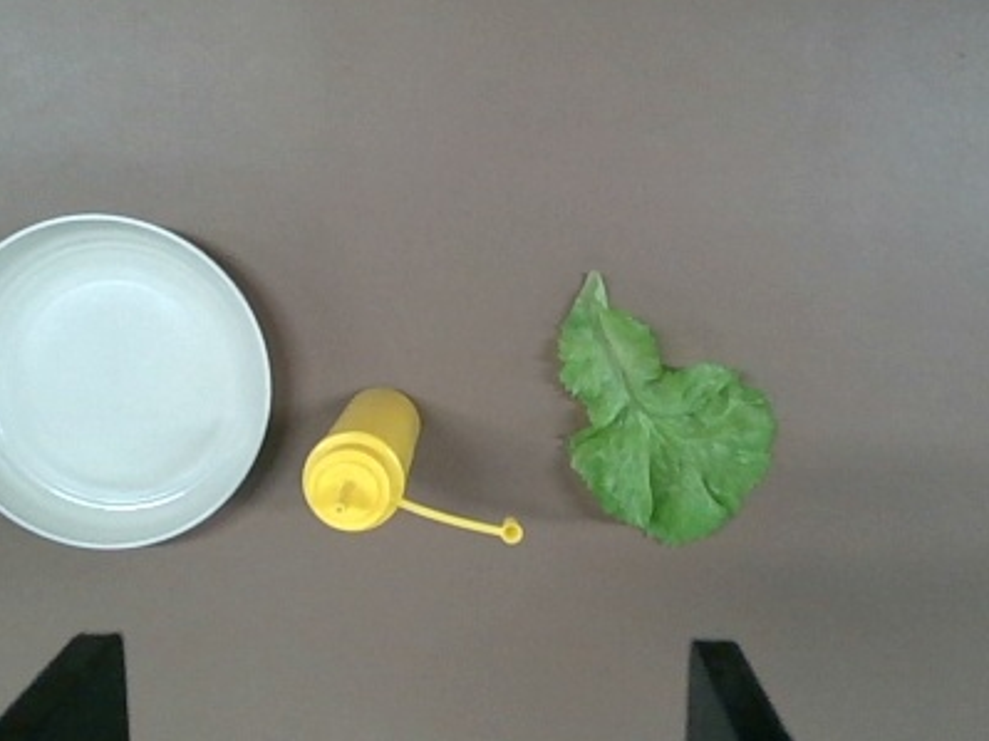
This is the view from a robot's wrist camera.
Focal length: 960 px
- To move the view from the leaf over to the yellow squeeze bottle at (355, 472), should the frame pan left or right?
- left
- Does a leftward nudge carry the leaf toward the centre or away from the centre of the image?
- toward the centre
